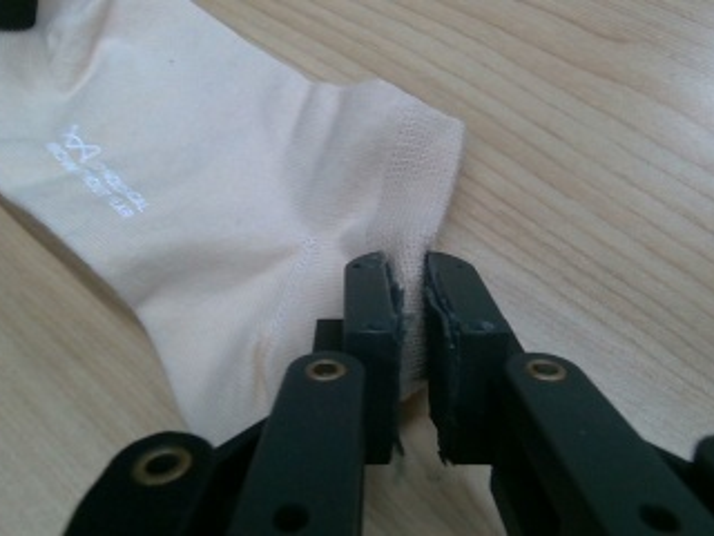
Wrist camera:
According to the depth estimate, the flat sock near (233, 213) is 0.11 m from the camera.
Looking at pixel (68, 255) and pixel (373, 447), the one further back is pixel (68, 255).
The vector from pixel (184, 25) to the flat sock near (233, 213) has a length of 0.08 m.
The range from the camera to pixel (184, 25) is 0.15 m.
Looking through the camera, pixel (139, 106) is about 0.13 m away.
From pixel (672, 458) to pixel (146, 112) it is 0.14 m.
